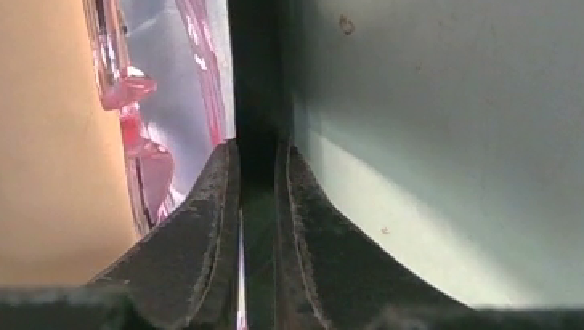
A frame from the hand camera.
<question>Give me the depth of pixel column 214, row 60.</question>
<answer>141 mm</answer>
<question>Looking at this photo, what's the depth of pixel column 419, row 114?</question>
<answer>127 mm</answer>
<question>Along the camera's depth axis, how much farther is pixel column 143, row 90 than pixel column 539, row 167?</question>
<answer>47 mm</answer>
<question>Let me know the depth of pixel column 279, row 64.</question>
<answer>139 mm</answer>
<question>Please compute the straight-line distance between pixel column 150, row 95 and pixel column 539, row 167.</question>
<answer>87 mm</answer>
<question>Work out how far pixel column 150, row 95 is from the camera's viewpoint.</question>
<answer>157 mm</answer>
